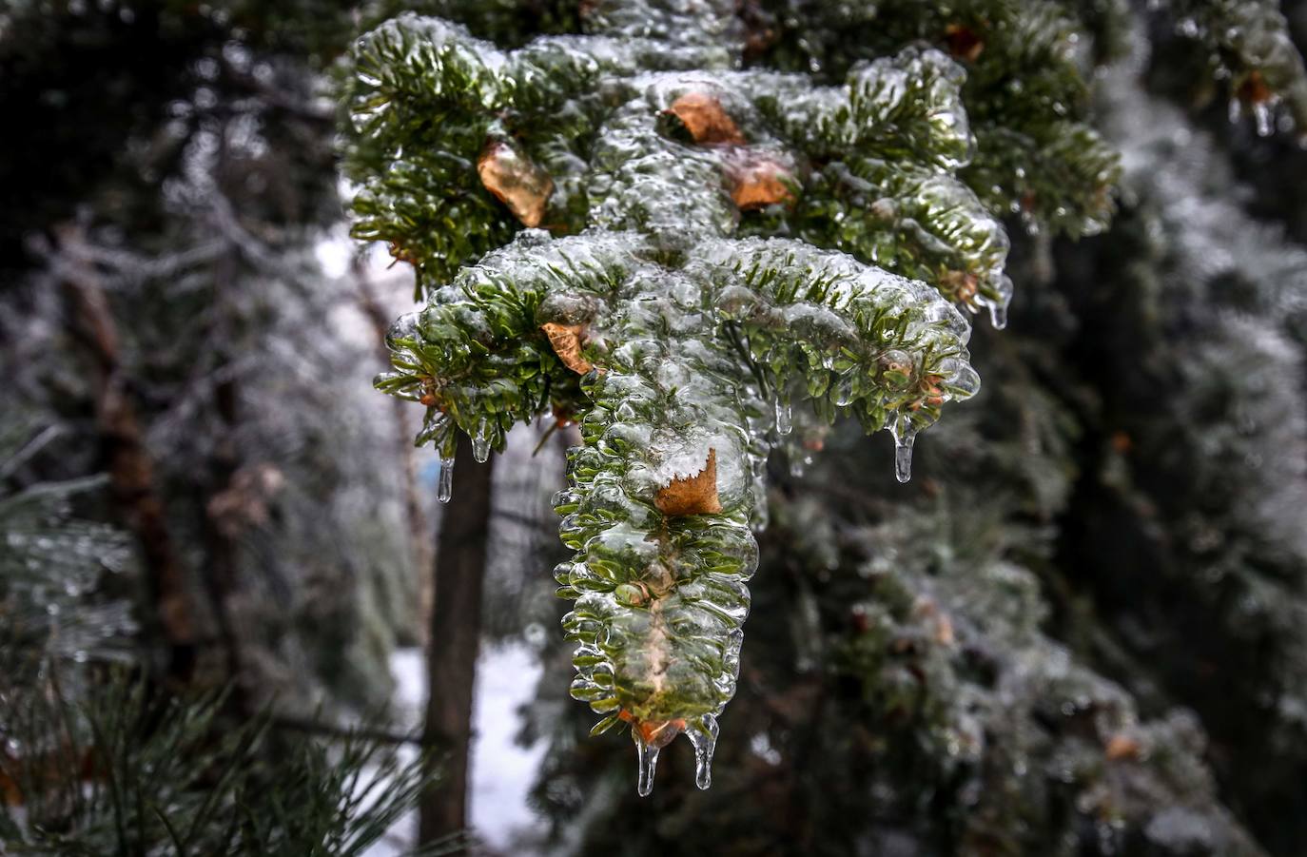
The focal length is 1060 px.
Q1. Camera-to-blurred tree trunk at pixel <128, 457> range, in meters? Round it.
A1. 2.9 m

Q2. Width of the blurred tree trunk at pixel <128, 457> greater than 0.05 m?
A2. yes

